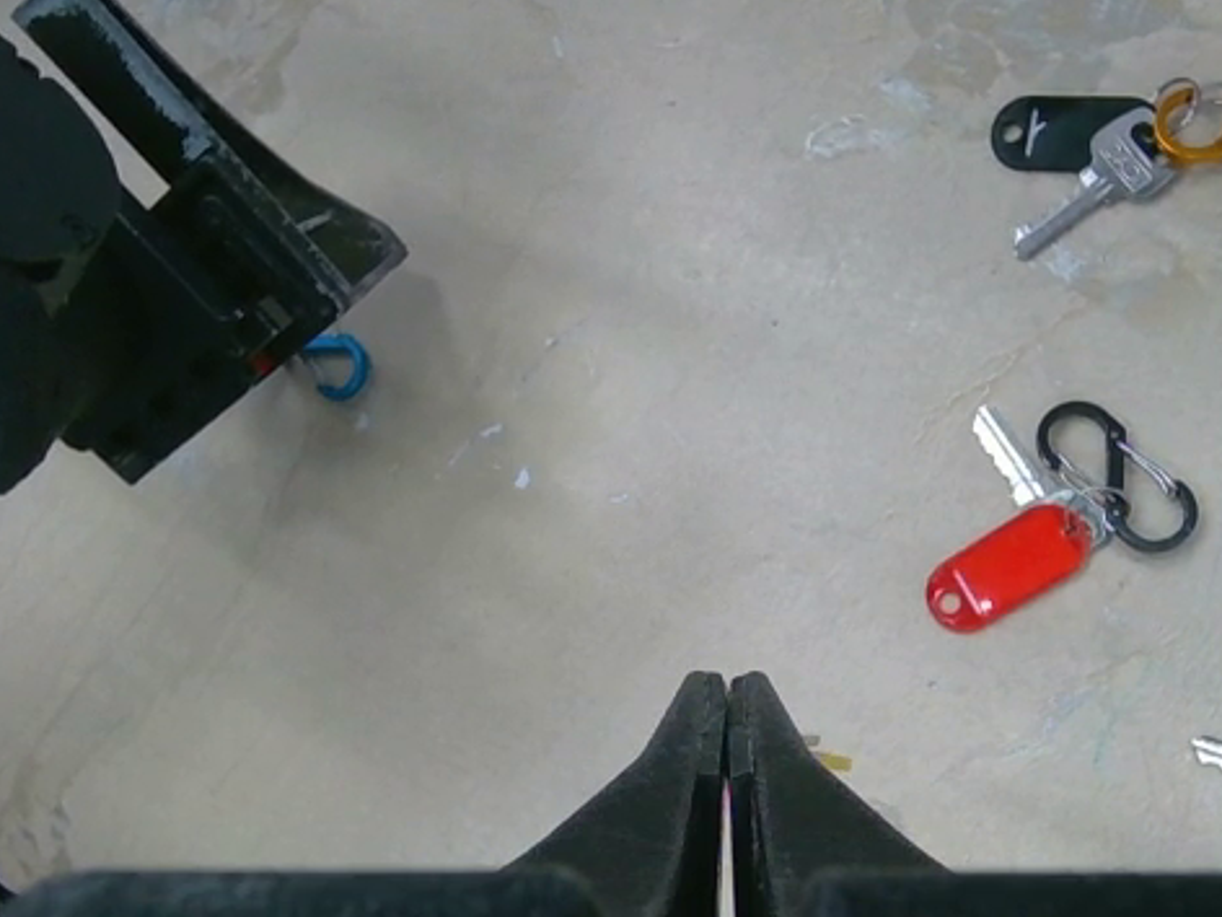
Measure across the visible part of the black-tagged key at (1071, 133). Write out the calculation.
Actual span: about 2.3 cm
Edges: (1071, 97), (1071, 172)
Span in pixels = 172 - 97 = 75 px
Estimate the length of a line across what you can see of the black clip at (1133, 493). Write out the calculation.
Actual span: about 5.2 cm
Edges: (1046, 413), (1183, 540)
Span in pixels = sqrt((1183 - 1046)^2 + (540 - 413)^2) = 187 px
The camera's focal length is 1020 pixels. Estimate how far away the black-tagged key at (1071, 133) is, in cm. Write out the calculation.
Depth = focal length * actual span / span in pixels = 1020 * 2.3 / 75 = 31.3 cm
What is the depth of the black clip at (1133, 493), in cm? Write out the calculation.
Depth = focal length * actual span / span in pixels = 1020 * 5.2 / 187 = 28.4 cm
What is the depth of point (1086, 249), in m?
0.296
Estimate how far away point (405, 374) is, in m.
0.365
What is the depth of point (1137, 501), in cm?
28.4
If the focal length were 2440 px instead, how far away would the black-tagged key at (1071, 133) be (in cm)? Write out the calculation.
Depth = focal length * actual span / span in pixels = 2440 * 2.3 / 75 = 74.8 cm
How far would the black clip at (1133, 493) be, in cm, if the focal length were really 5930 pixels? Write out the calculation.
Depth = focal length * actual span / span in pixels = 5930 * 5.2 / 187 = 164.9 cm
